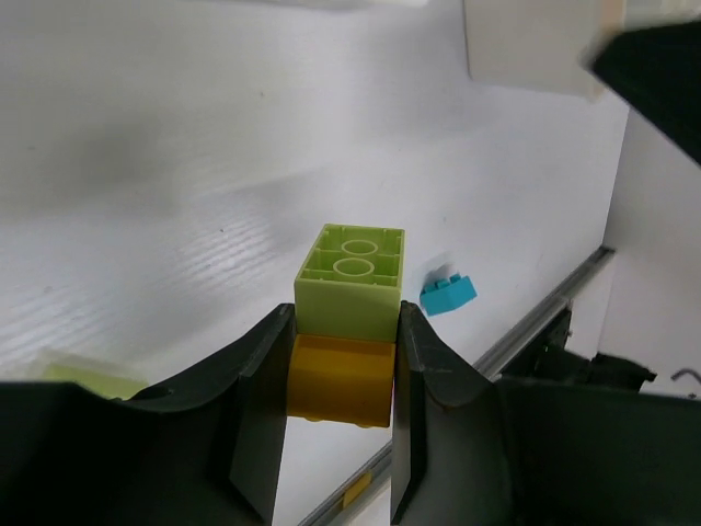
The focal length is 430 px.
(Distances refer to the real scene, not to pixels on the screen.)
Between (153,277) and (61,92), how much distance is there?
0.273 feet

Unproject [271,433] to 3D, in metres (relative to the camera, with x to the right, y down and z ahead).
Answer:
(-0.021, 0.043, 0.112)

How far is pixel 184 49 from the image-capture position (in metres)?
0.179

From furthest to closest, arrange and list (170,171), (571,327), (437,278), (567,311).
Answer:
(571,327) → (567,311) → (437,278) → (170,171)

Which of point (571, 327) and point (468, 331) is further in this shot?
point (571, 327)

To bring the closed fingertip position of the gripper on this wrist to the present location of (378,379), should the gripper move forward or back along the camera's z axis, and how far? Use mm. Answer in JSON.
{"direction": "back", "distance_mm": 25}

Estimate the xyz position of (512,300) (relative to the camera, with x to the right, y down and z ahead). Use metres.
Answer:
(0.188, 0.039, 0.501)

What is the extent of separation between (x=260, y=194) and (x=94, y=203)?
7.8 centimetres

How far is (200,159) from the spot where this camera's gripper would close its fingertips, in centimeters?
10.4

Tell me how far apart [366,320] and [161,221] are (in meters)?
0.116

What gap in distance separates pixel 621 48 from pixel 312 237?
174mm

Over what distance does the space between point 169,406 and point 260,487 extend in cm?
5.1

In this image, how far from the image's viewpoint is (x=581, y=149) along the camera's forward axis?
0.508m

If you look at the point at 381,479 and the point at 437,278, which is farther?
the point at 381,479

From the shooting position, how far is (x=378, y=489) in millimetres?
407

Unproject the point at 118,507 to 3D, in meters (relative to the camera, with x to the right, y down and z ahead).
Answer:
(-0.027, 0.028, 0.050)

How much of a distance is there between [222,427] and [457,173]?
309 millimetres

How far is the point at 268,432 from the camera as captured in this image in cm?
11.0

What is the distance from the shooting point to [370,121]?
26.4cm

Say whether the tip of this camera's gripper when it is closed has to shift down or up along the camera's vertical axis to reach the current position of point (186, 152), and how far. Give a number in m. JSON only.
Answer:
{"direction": "up", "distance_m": 0.068}

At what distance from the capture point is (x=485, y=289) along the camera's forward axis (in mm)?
445

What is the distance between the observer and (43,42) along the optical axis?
148mm

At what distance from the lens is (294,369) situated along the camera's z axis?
5.03 inches

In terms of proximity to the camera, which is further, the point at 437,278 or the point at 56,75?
the point at 437,278

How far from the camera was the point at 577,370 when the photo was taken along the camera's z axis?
556 millimetres

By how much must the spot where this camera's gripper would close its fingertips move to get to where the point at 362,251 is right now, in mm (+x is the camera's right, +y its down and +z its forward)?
(10, -22, 6)

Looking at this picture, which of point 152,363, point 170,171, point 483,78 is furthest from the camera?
point 483,78
